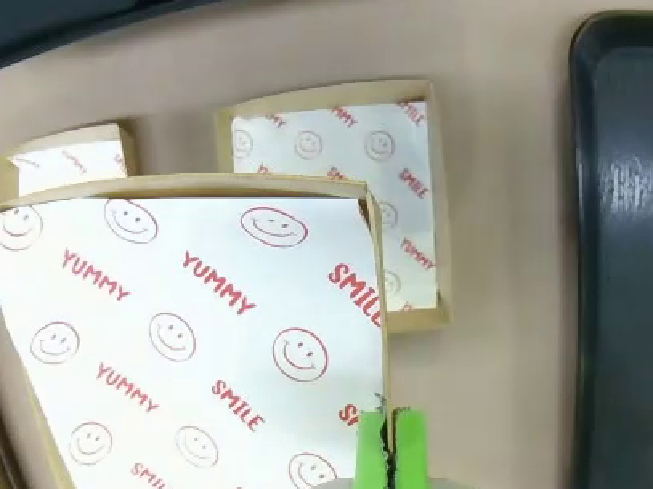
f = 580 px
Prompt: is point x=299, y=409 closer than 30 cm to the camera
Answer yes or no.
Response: Yes.

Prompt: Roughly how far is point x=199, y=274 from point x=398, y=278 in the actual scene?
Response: approx 22.6 cm

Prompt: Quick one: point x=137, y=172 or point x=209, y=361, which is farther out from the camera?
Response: Point x=137, y=172 is the more distant one.

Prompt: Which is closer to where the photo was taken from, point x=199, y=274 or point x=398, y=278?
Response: The closer one is point x=199, y=274.

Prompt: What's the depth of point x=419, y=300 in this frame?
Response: I'd estimate 36.6 cm.

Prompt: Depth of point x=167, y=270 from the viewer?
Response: 15.8 cm, roughly.

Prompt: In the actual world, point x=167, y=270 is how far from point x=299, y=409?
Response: Roughly 5.4 cm in a straight line.

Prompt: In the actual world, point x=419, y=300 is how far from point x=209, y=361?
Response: approx 22.3 cm

